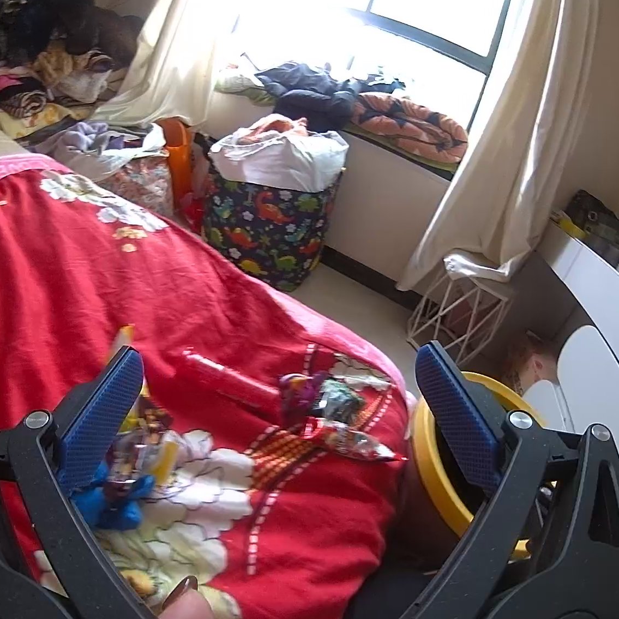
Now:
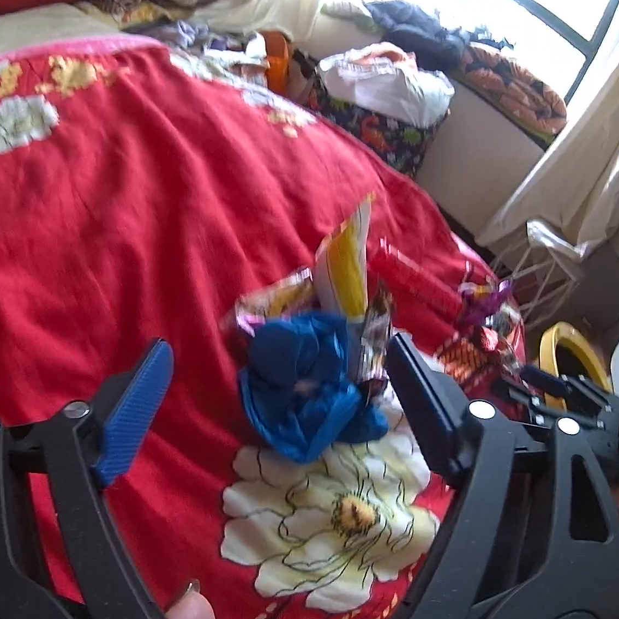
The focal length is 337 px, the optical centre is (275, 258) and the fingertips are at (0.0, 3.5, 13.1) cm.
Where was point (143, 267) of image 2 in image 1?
out of view
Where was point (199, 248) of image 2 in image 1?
[17, 380]
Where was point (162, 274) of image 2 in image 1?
out of view
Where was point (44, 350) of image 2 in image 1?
out of view
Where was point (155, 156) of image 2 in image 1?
[4, 296]
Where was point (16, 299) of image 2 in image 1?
out of view
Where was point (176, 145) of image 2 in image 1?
[16, 286]
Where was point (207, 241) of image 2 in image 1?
[22, 374]
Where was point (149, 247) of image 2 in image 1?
out of view
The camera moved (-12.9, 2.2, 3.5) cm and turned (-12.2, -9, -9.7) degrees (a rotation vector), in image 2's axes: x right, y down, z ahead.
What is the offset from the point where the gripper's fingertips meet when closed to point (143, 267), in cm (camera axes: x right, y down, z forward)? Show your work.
In image 1: out of view, so can't triangulate
Estimated depth ≈ 17.6 cm
Right of the camera ≈ -7.3 cm
Down from the camera ≈ 0.5 cm
From the fingertips = (right, down, depth) - fingertips = (-7.3, 0.5, 17.6) - (0.0, 3.5, 13.1) = (-7.3, -3.0, 4.5) cm
Would the fingertips close on that exact spot? no
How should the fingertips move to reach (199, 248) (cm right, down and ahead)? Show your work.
In image 1: (17, 380)
Lens distortion: too large to triangulate
Estimated depth ≈ 19.2 cm
Right of the camera = (x - centre x) · depth / focal length = (199 - 275) · 19.2 / 337 = -4.3 cm
Down from the camera = (y - centre y) · depth / focal length = (248 - 258) · 19.2 / 337 = -0.6 cm
From the fingertips = (right, down, depth) - fingertips = (-4.3, -0.6, 19.2) - (0.0, 3.5, 13.1) = (-4.3, -4.1, 6.1) cm
Would the fingertips close on that exact spot? no
